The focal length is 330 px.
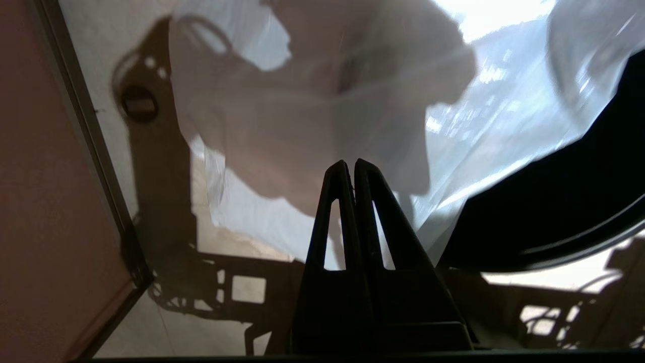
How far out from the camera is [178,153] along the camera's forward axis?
0.55 m

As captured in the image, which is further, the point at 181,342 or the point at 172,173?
the point at 181,342

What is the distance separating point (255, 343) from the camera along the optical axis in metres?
0.73

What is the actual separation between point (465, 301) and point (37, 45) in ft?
2.59

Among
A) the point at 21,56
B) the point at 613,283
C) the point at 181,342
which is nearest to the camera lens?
the point at 21,56

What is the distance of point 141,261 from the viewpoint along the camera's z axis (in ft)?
2.13

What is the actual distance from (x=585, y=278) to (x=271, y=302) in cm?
57.4

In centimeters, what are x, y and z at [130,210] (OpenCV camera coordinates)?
(-35.4, 4.5, 61.1)

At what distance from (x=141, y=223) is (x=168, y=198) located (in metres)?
0.09

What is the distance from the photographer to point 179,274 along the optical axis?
668mm

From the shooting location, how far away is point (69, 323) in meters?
0.49

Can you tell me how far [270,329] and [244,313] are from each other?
0.07m

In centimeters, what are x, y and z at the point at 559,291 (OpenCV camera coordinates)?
(42.5, 18.7, 58.5)

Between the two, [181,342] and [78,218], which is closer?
[78,218]

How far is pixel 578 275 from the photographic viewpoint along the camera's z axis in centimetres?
56.6

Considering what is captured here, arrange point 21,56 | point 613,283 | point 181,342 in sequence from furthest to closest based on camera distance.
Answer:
point 181,342 > point 613,283 > point 21,56

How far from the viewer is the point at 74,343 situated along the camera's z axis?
500 mm

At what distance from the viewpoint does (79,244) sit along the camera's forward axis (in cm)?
51.8

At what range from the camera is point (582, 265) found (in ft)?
1.82

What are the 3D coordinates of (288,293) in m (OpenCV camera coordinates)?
(-0.065, 0.212, 0.656)

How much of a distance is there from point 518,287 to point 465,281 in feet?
0.31

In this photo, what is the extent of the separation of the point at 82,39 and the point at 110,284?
400 mm

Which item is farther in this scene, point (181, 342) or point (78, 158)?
point (181, 342)
